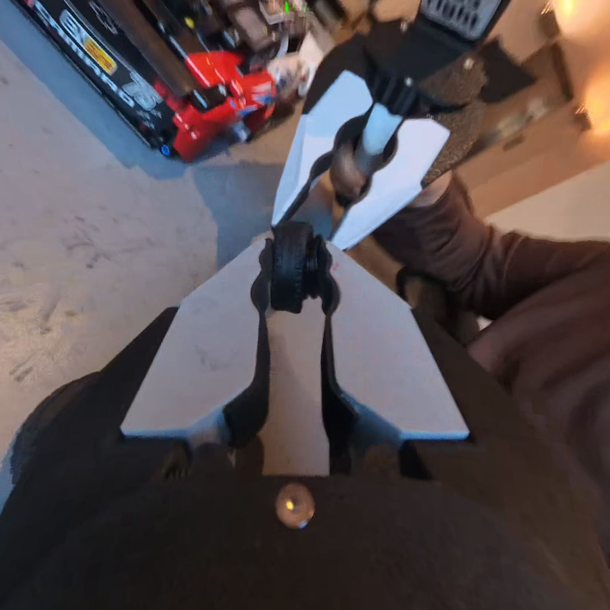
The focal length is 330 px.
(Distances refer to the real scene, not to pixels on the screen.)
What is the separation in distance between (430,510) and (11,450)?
11.1 cm

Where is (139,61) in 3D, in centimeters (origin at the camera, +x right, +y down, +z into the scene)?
(-7.5, -11.0, 13.7)

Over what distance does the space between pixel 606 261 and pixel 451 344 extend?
352 mm

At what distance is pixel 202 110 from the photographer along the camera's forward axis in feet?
0.477

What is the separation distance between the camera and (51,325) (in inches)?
4.42

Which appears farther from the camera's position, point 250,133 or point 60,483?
point 250,133

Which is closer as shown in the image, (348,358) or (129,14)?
(348,358)

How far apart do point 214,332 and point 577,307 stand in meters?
0.340

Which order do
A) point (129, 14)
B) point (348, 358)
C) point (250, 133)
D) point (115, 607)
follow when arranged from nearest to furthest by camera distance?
point (115, 607) < point (348, 358) < point (129, 14) < point (250, 133)

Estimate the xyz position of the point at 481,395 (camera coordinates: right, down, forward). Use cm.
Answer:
(3.8, 1.9, 7.4)

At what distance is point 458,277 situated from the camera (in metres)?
0.412

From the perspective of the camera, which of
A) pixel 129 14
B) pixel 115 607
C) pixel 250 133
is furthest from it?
pixel 250 133

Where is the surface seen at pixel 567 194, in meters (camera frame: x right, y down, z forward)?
(2.050, -0.877, 2.557)

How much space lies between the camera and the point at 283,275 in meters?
0.137

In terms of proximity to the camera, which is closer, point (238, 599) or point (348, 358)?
point (238, 599)

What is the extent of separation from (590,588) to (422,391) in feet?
0.112

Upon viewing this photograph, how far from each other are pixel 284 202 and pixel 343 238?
3.4 centimetres

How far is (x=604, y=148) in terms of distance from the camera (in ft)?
13.275

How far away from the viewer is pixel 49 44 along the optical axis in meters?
0.145

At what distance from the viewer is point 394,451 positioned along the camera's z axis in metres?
0.064

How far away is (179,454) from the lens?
0.064 meters

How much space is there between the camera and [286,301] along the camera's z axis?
0.142m

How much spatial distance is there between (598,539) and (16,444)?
29.9 centimetres
